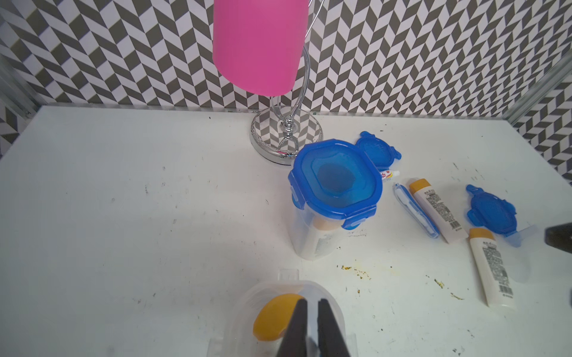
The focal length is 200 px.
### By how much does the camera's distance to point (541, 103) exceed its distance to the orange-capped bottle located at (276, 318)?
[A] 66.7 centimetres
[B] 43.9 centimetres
[B] 43.9 centimetres

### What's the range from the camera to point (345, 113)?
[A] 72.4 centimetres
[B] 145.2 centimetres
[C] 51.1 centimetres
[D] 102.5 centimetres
[C] 51.1 centimetres

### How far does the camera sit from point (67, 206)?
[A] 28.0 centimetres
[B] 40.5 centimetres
[A] 28.0 centimetres

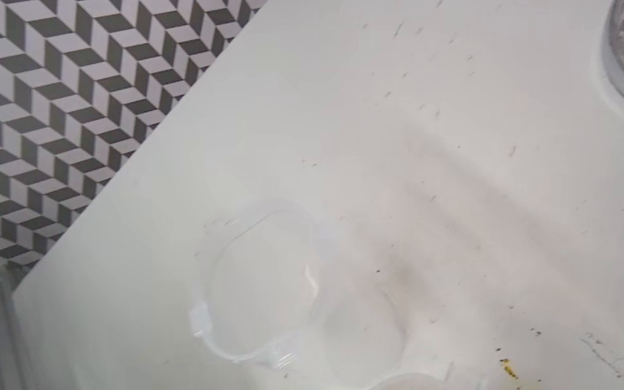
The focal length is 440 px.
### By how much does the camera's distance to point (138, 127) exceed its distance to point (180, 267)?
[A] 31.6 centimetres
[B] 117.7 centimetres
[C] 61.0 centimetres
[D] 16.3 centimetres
[D] 16.3 centimetres

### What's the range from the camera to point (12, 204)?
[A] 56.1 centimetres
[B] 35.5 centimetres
[A] 56.1 centimetres

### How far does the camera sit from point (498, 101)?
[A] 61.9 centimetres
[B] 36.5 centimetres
[B] 36.5 centimetres

